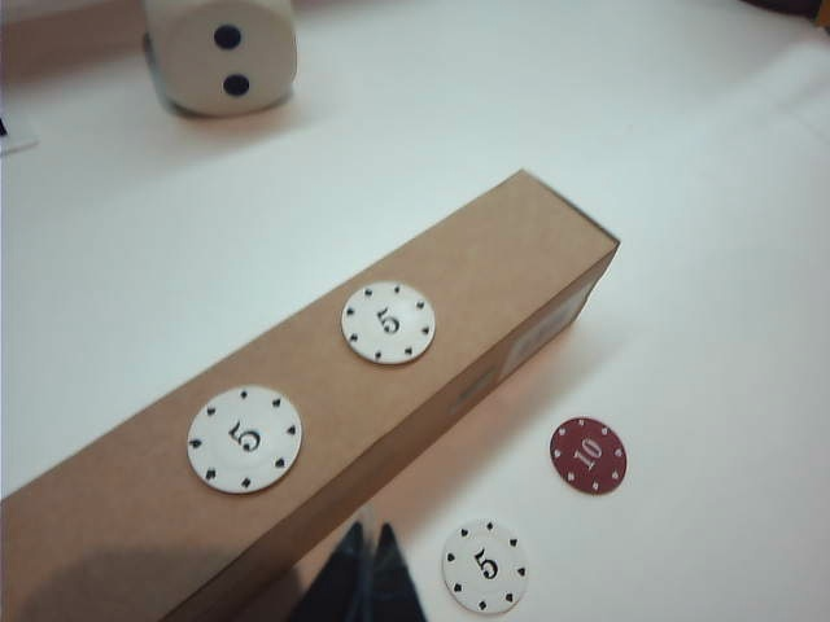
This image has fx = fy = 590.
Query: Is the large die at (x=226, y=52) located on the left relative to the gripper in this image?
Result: yes
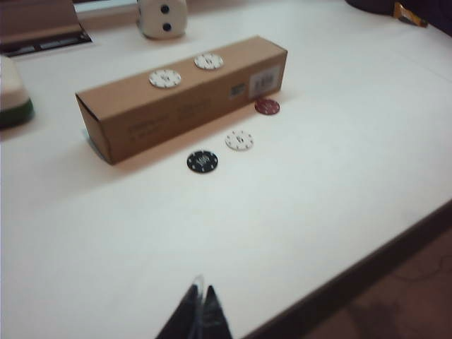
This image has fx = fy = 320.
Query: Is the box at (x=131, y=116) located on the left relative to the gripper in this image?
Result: yes
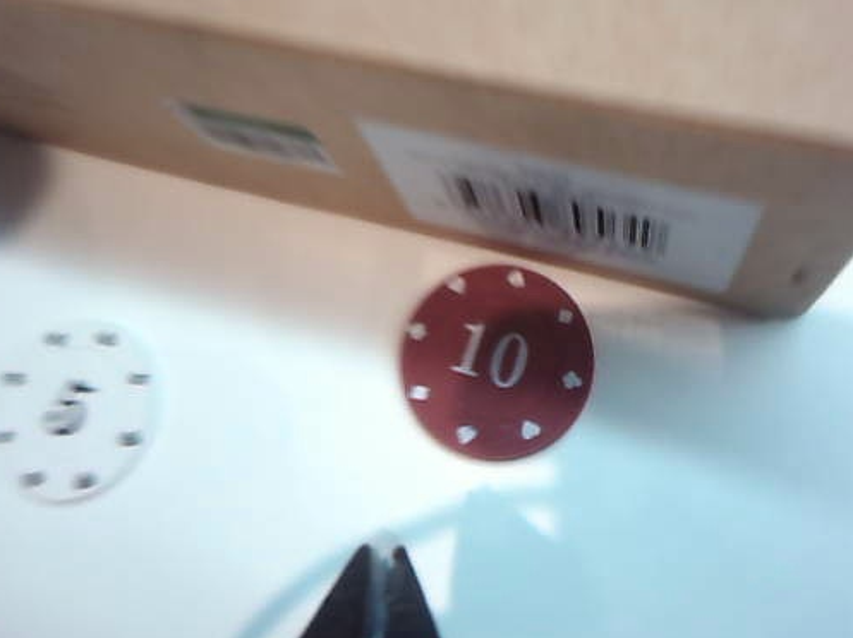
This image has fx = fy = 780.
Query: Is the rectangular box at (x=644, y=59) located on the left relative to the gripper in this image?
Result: no
